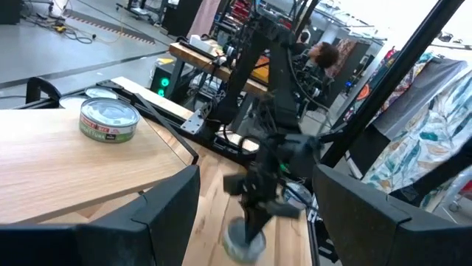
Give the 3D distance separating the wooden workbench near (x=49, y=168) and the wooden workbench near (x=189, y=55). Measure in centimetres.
156.7
